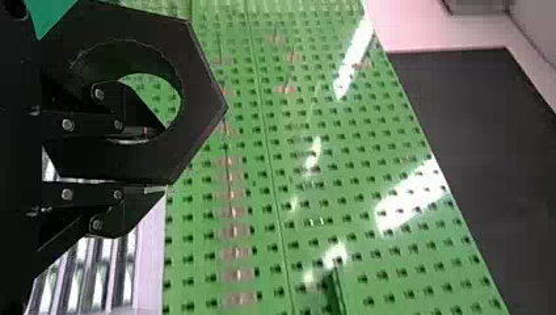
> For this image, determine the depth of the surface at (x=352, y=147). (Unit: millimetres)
The surface at (x=352, y=147) sits about 843 mm away.
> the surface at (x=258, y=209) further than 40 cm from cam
Yes
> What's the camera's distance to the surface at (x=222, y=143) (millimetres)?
816 mm or so.
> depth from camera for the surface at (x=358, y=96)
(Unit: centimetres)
94.6 cm, roughly.
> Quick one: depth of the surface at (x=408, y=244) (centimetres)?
71.0 cm.
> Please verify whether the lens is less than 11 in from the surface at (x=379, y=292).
No
